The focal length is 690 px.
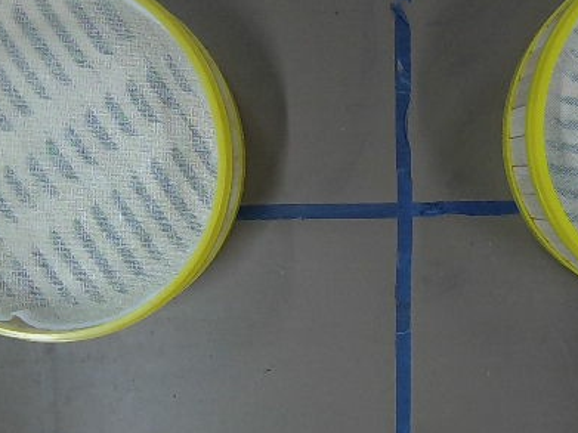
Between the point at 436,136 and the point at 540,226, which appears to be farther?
the point at 436,136

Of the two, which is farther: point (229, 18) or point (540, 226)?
point (229, 18)

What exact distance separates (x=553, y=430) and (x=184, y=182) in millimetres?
304

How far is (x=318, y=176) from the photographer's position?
0.46 m

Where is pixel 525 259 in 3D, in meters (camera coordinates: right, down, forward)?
(0.160, 0.029, 0.456)

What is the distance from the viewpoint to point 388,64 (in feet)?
1.48

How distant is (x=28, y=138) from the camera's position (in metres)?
0.43

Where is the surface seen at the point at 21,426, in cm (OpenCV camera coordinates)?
(-18.7, 14.7, 48.6)

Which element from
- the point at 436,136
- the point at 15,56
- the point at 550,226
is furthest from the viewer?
the point at 436,136

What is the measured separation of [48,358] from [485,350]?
0.988 ft

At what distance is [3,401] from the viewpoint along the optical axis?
19.11 inches

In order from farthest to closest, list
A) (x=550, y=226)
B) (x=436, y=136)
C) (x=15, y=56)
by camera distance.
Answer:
(x=436, y=136)
(x=15, y=56)
(x=550, y=226)

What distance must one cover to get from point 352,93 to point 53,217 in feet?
0.67

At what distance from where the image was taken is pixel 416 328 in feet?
1.52

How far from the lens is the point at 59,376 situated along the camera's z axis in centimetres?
48.1

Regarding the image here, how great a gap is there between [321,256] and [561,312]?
16.9cm

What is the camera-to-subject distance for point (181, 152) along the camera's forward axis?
432mm

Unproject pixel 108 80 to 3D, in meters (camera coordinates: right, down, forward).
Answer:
(-0.107, -0.081, 0.427)

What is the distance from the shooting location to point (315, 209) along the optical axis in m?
0.46

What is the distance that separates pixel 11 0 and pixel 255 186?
179mm

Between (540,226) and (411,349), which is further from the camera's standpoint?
(411,349)

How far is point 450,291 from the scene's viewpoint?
46.0 cm

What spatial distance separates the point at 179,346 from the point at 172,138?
14.4 centimetres
